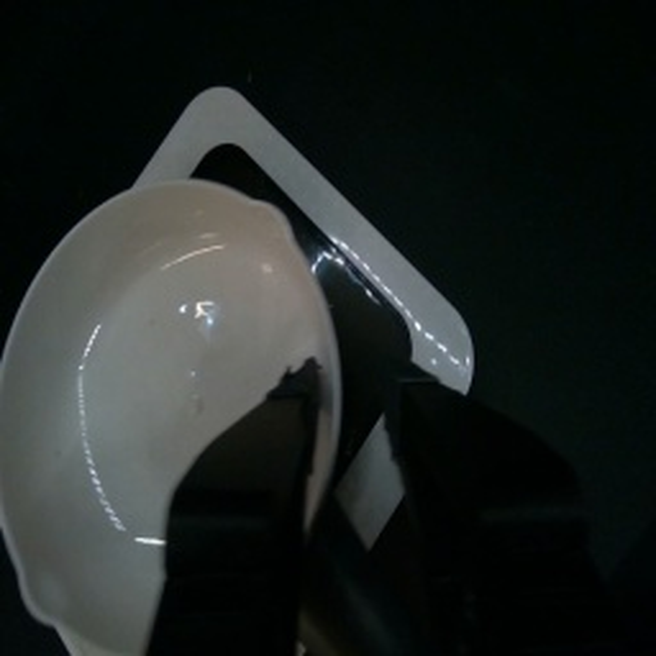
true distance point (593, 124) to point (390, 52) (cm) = 9.6
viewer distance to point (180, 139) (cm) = 18.0
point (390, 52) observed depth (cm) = 19.9
